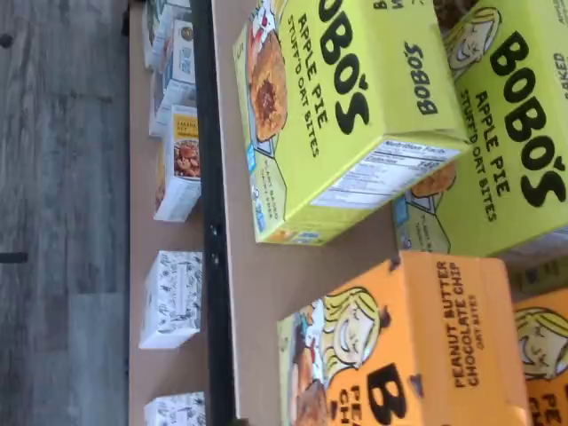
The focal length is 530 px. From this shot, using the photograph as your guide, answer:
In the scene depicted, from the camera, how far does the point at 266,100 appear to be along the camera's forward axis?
328mm

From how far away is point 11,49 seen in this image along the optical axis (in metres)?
1.119

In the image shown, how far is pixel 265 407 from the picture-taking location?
0.311 metres

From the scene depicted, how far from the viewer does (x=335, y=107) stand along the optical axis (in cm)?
25.5

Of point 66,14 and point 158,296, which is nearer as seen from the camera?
point 158,296

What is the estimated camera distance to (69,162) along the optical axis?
107.1 centimetres

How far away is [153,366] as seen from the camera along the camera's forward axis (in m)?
0.913

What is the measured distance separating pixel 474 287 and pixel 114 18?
1.233 meters

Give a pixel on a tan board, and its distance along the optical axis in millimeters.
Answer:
[266,266], 344 millimeters

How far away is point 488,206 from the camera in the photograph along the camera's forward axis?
304mm

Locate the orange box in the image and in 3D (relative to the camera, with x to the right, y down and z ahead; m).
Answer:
(417, 346), at (0.045, 0.044, 0.192)

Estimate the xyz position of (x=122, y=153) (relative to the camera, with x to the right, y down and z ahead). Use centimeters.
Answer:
(-35.3, -14.3, 111.7)

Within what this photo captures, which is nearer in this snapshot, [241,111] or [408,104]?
[408,104]

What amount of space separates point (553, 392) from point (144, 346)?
75.5 centimetres

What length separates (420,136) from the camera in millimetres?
227

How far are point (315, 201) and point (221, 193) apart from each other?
110mm

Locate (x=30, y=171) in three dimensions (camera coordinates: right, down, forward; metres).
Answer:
(-0.502, -0.098, 1.038)

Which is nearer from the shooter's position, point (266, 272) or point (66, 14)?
point (266, 272)

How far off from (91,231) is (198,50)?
0.686 metres
